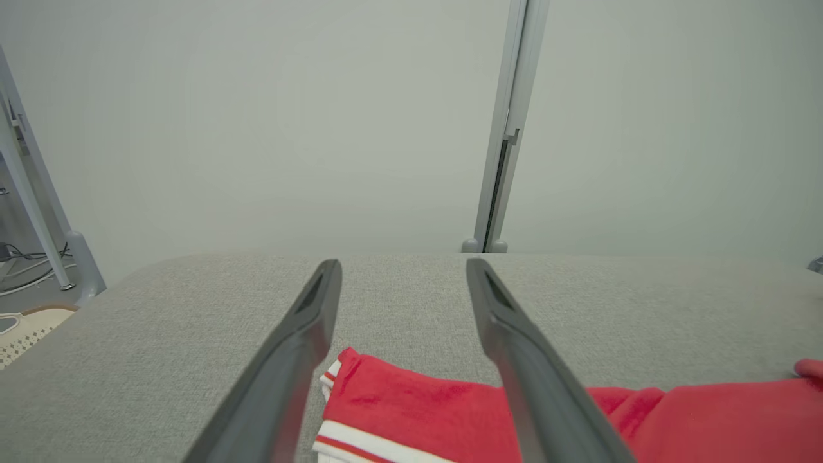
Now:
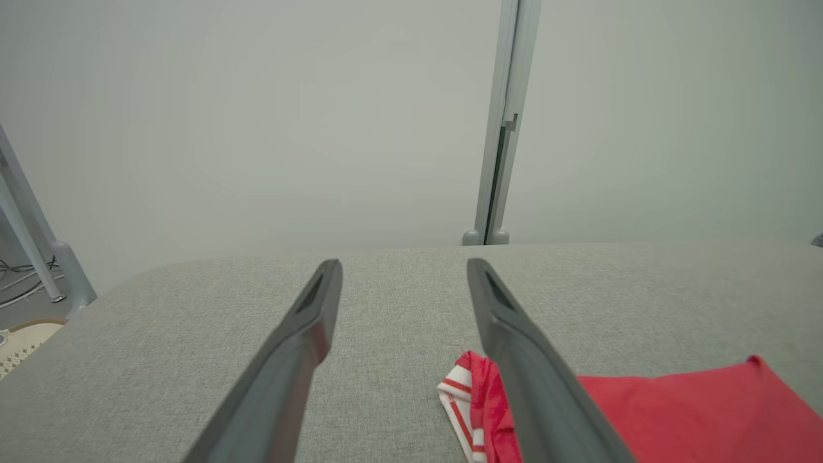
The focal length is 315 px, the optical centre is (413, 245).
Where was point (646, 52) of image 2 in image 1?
[645, 74]
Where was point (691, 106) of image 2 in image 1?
[689, 127]
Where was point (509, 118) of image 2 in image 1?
[511, 132]
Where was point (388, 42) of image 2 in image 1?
[398, 56]
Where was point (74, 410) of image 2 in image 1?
[90, 383]
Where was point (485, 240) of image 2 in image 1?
[484, 249]
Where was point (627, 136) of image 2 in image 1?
[625, 153]
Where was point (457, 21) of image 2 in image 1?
[464, 39]
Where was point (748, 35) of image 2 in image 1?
[747, 60]
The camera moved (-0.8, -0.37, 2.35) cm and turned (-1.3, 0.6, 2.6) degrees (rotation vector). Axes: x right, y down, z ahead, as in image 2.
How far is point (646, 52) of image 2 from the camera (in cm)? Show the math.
Match in image 1: (645, 74)
Lens distortion: too large to triangulate
Depth: about 62.0 cm
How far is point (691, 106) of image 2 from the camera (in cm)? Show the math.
Match in image 1: (689, 127)
Lens distortion: too large to triangulate
Depth: about 67.4 cm
